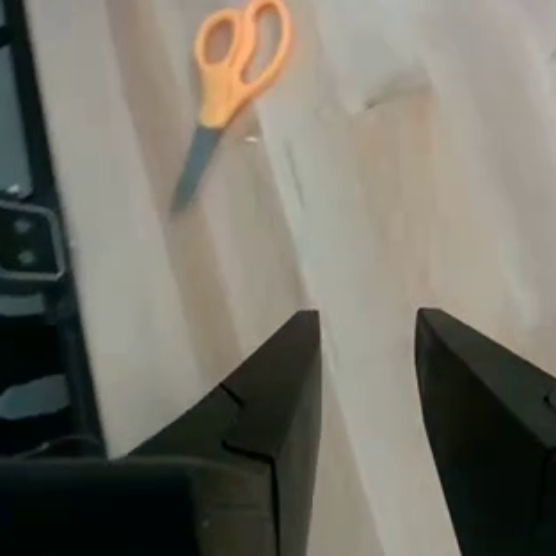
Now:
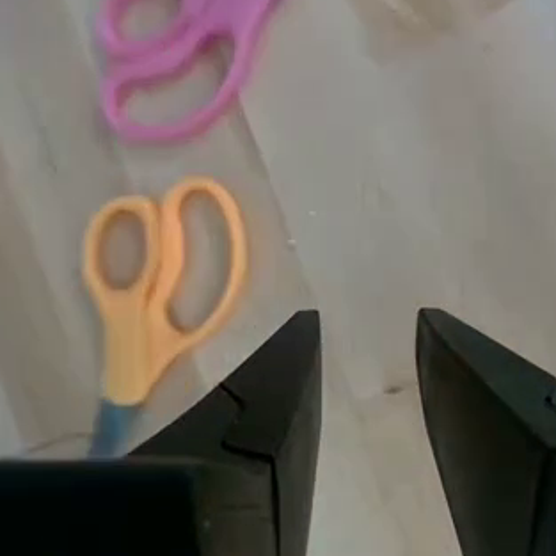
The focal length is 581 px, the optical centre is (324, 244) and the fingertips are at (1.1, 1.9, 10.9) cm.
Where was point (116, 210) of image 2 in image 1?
[217, 20]
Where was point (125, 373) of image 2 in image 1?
[214, 107]
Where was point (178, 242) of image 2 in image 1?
[252, 34]
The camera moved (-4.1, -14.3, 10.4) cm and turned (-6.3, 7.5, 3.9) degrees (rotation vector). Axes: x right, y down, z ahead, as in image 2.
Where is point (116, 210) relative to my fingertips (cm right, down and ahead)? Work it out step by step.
Match in image 1: (217, 20)
Lens distortion: small
Corrected for the turn = (217, 20) rotated by (6.3, -7.5, -3.9) degrees = (109, -56)
Disparity in y = -56 − 210 = -266 px
Pixels from centre = -56 − 244 = -300 px
Depth = (focal length × move down − pixels from centre × move ahead) / disparity = (581 × (-14.3) − (-300) × 10.4) / (-266) = (-8308.3 − (-3120)) / (-266) = -5188.3 / (-266) = 19.5 cm
Right of the camera = (x − centre x) × depth / focal length = (116 − 324) × 19.5 / 581 = -7.0 cm
Down from the camera = (y − centre y) × depth / focal length = (210 − 244) × 19.5 / 581 = -1.1 cm
Offset = (right, down, depth) − fingertips = (-7.0, -1.1, 19.5) − (1.1, 1.9, 10.9) = (-8.1, -3.0, 8.6) cm
Is that point where the fingertips would close? no
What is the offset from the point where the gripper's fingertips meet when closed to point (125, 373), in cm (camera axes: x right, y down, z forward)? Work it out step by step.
Match in image 1: (214, 107)
Lens distortion: small
Corrected for the turn = (214, 107) rotated by (6.3, -7.5, -3.9) degrees = (115, 42)
Disparity in y = 42 − 373 = -331 px
Pixels from centre = 42 − 244 = -202 px
Depth = (focal length × move down − pixels from centre × move ahead) / disparity = (581 × (-14.3) − (-202) × 10.4) / (-331) = (-8308.3 − (-2100.8)) / (-331) = -6207.5 / (-331) = 18.8 cm
Right of the camera = (x − centre x) × depth / focal length = (125 − 324) × 18.8 / 581 = -6.4 cm
Down from the camera = (y − centre y) × depth / focal length = (373 − 244) × 18.8 / 581 = 4.2 cm
Offset = (right, down, depth) − fingertips = (-6.4, 4.2, 18.8) − (1.1, 1.9, 10.9) = (-7.5, 2.3, 7.9) cm
Is that point where the fingertips would close? no
